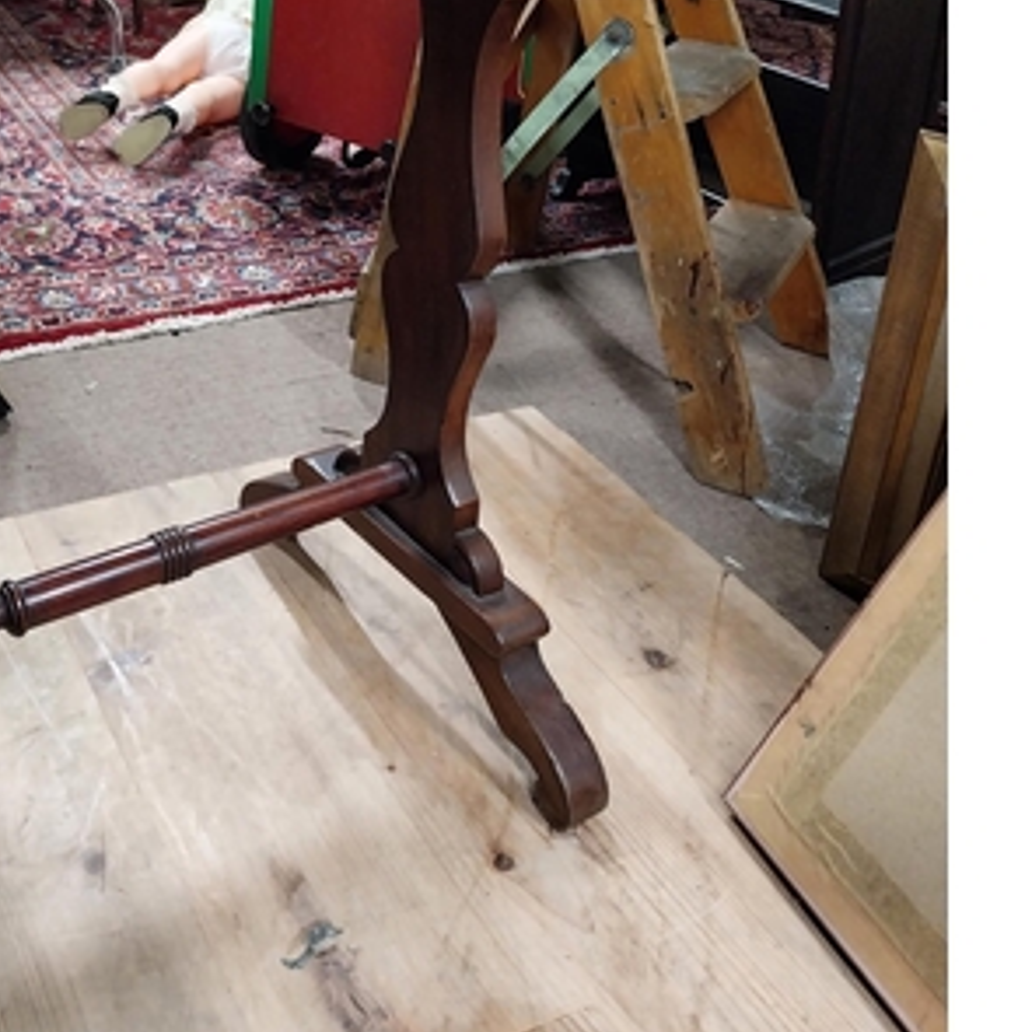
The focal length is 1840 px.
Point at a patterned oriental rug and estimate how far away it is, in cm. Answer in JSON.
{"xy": [113, 215], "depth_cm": 248.8}
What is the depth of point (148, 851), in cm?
138.5
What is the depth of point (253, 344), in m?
2.16
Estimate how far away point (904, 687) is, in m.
1.38
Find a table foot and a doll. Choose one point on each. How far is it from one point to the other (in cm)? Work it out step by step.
Table foot: at (484, 648), depth ≈ 147.5 cm
Doll: at (176, 82), depth ≈ 284.2 cm
Offset in the image plane ≈ 66.3 cm
Depth offset = 284.2 - 147.5 = 136.7 cm
Straight-line distance = sqrt(offset in the image plane^2 + depth offset^2) = sqrt(66.3^2 + 136.7^2) = 151.9 cm
